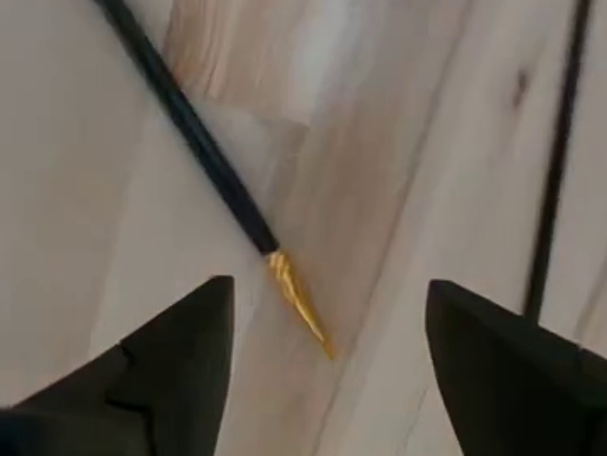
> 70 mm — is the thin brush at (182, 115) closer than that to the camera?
no
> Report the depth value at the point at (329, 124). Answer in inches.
6.0 in
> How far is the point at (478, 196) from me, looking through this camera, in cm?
16.9 cm
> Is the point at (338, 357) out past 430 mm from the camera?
no
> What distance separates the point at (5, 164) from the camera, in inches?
5.3 in
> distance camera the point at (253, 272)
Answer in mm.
159 mm
